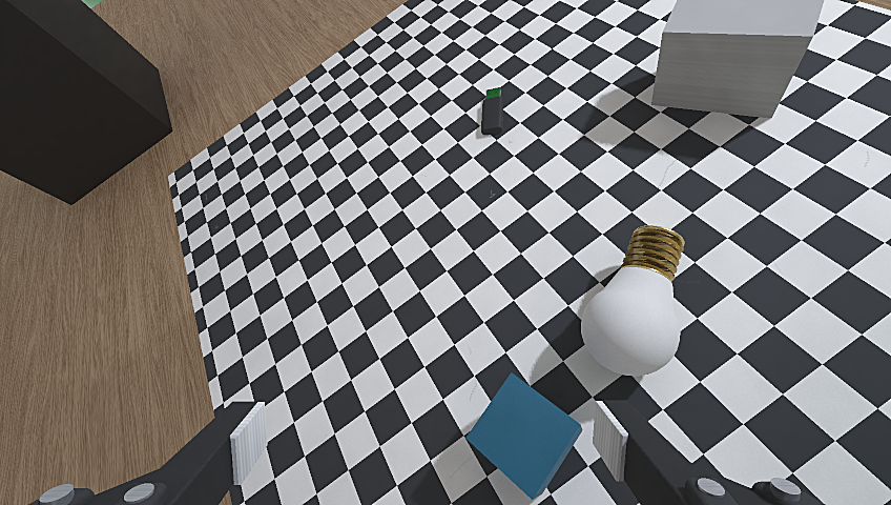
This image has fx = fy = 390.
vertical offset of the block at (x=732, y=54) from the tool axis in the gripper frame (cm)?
up: 14.3 centimetres
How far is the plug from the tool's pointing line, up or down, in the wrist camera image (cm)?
up: 12.9 centimetres
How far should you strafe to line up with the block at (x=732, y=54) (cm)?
right: 17.1 centimetres
